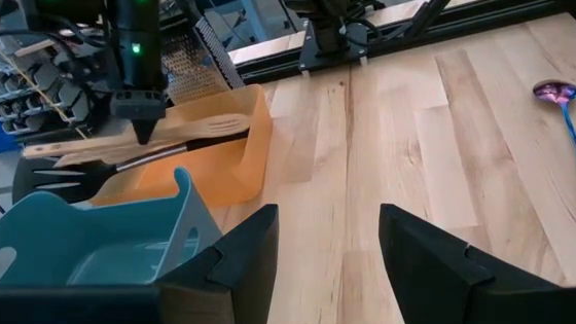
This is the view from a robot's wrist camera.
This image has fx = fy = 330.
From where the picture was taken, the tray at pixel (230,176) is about 0.41 m away.
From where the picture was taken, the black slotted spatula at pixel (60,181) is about 0.46 m away.
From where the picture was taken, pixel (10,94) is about 2.68 m away.
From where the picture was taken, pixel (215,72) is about 0.55 m away.
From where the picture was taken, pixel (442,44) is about 0.54 m away.
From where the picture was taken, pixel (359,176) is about 0.41 m away.
